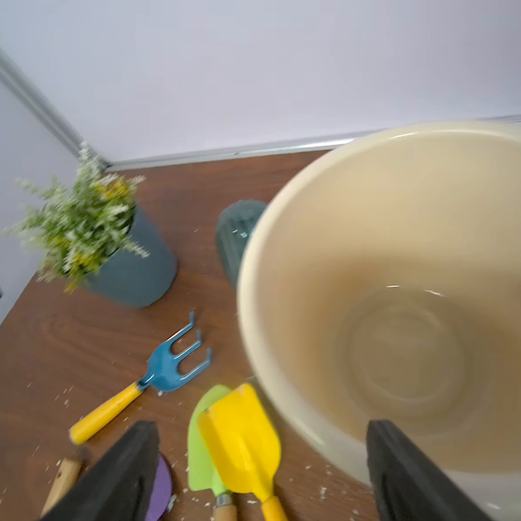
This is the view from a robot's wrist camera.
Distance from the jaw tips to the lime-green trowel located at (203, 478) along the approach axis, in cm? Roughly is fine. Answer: 13 cm
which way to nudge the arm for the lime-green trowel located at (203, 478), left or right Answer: Left
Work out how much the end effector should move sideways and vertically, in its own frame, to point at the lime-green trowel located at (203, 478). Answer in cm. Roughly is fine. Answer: 5 cm left; 25 cm down
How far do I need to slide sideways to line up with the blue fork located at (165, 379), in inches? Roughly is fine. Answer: 5 in left
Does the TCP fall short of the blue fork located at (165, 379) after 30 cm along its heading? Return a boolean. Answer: False
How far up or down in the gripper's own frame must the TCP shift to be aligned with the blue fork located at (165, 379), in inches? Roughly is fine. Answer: 8 in down
